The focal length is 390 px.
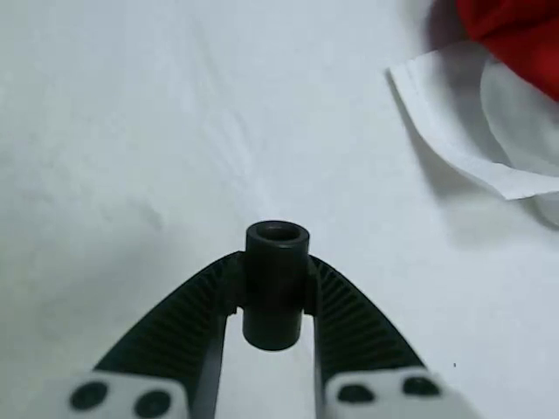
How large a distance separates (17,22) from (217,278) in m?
0.243

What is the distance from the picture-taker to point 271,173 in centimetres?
24.0

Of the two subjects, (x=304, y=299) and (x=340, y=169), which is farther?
(x=340, y=169)

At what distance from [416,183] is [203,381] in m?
0.192

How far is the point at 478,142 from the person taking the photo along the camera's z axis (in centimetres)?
24.2

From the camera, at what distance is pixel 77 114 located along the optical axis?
0.793ft

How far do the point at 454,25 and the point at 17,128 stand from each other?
0.919 feet

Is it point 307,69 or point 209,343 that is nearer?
point 209,343

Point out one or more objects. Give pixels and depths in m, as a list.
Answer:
- black sleeve [277,243]: 0.125 m

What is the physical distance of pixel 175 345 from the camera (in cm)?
9.1

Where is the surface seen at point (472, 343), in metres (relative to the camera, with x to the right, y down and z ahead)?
(0.108, 0.078, 0.230)

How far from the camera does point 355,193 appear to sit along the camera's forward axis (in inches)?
9.43

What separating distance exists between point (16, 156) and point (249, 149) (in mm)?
140

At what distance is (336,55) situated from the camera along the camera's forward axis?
9.82 inches

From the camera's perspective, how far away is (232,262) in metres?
0.132

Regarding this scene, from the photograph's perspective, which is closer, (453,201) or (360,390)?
(360,390)

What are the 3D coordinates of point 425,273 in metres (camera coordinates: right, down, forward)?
(0.083, 0.038, 0.234)

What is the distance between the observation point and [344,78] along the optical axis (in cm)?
24.8
